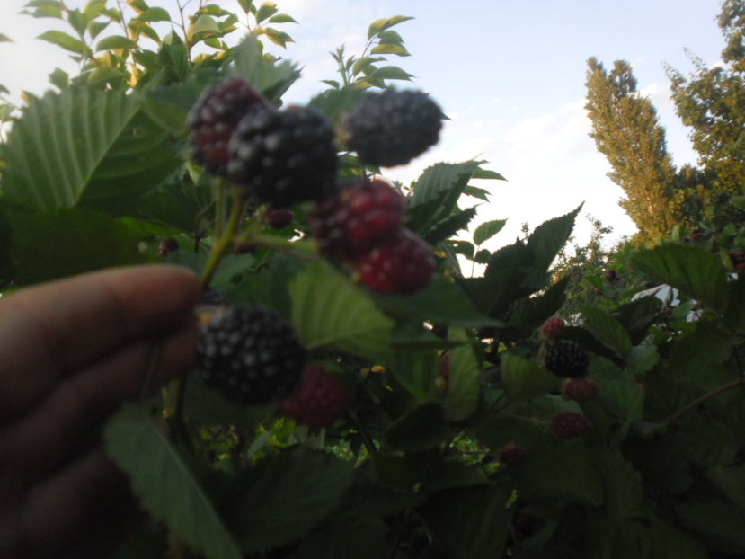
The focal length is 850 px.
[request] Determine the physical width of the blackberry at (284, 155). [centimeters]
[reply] 2.1 cm
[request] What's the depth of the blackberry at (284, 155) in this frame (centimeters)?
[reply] 17.7 cm
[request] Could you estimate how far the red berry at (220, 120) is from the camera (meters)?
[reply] 0.195 m
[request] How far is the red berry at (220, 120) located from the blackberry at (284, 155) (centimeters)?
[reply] 2.6 cm
